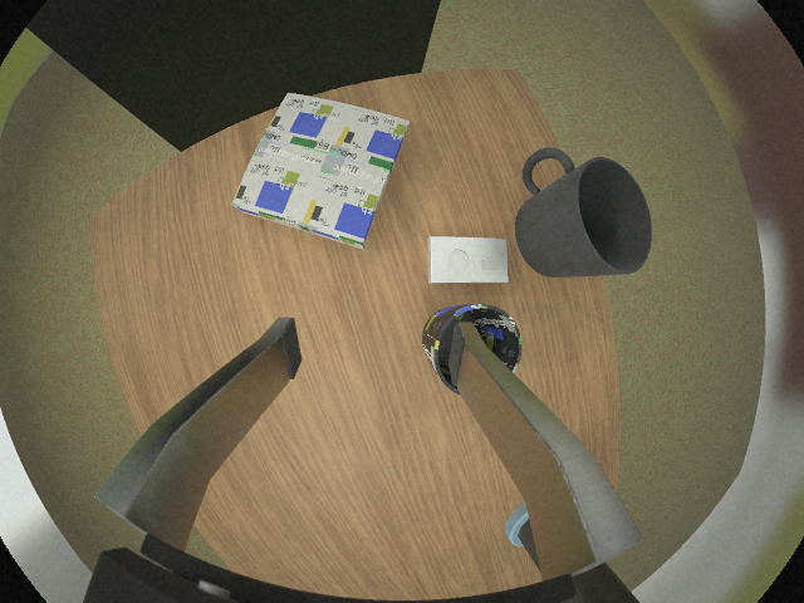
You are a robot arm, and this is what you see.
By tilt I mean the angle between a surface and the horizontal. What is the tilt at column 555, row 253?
Around 89°.

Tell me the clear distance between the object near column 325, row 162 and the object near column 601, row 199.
Around 12 centimetres.

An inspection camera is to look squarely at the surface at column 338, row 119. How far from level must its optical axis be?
Around 90°.

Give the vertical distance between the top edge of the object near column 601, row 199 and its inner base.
Around 10 centimetres.

